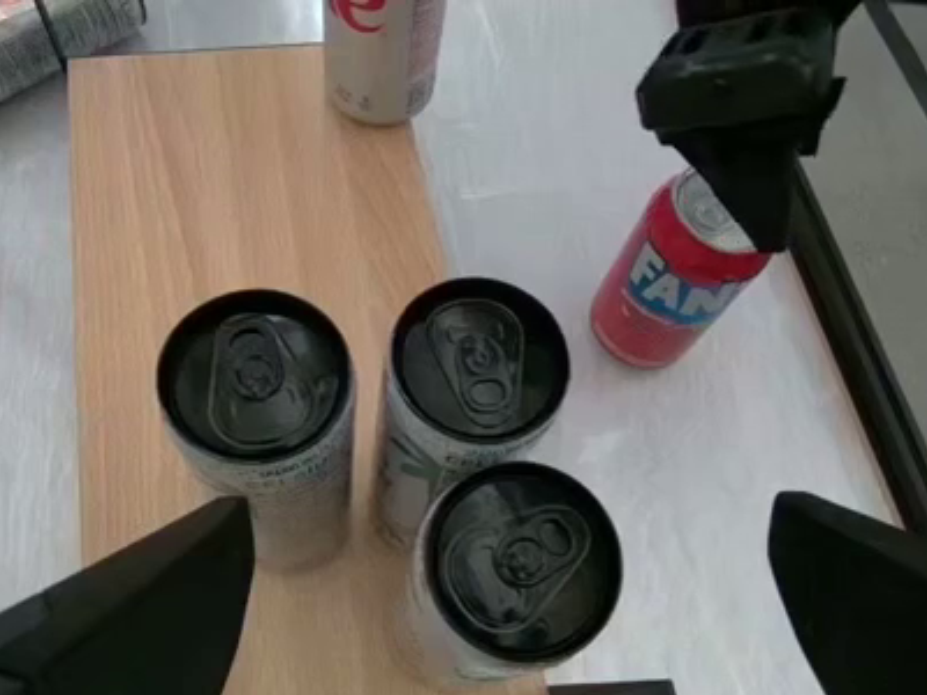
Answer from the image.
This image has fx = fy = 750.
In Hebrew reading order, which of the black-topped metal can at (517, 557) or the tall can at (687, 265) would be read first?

the tall can

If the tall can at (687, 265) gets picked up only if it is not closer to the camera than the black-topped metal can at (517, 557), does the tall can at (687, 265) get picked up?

yes

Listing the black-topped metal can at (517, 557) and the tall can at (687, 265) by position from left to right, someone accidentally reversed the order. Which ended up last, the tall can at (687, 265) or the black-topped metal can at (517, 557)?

the black-topped metal can

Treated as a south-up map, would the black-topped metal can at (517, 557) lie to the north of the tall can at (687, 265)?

yes

